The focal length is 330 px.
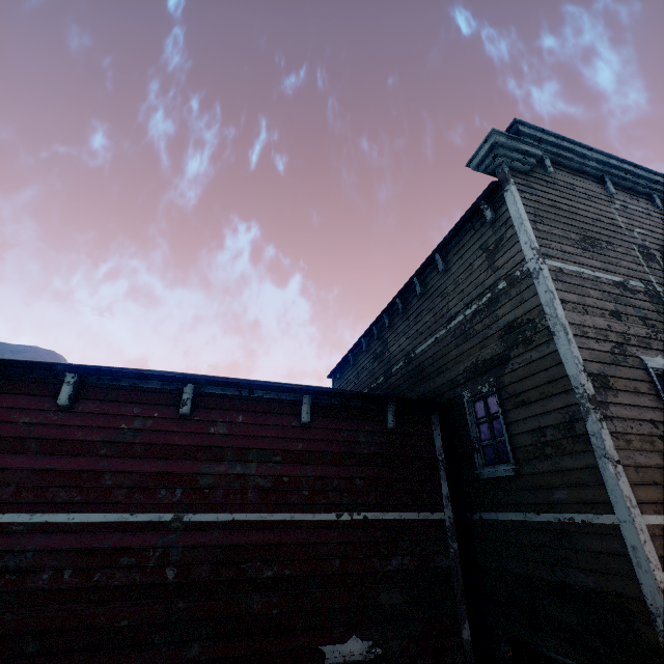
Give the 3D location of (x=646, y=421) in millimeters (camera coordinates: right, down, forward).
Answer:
(4601, 1311, 4852)

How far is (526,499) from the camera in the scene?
5.38m

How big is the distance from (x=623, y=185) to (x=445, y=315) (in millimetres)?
5679

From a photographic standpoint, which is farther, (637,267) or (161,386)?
(637,267)

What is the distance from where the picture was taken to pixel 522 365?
19.1 ft

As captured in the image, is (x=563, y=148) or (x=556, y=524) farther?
(x=563, y=148)

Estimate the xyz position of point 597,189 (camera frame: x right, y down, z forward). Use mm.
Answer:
(6353, -3419, 7957)

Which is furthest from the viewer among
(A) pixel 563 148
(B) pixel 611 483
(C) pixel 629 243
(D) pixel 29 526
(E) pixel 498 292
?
(A) pixel 563 148

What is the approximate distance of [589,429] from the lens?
180 inches

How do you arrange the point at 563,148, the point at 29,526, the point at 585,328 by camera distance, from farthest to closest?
the point at 563,148
the point at 585,328
the point at 29,526

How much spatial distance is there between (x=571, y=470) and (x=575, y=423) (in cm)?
67

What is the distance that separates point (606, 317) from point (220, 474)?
23.2 ft

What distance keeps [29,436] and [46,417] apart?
307 mm

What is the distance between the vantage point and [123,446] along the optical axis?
5.27m

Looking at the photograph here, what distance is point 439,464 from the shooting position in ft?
22.0

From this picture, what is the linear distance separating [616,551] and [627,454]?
1.20 m

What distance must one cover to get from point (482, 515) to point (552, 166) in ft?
25.7

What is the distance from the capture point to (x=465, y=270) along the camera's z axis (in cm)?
776

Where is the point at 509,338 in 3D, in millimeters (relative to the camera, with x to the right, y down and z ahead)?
(3308, 125, 6172)

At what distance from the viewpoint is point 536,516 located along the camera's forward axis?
16.9 ft

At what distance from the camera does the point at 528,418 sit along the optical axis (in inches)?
219

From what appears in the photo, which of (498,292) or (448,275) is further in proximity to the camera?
(448,275)

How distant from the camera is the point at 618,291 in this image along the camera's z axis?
6207 mm
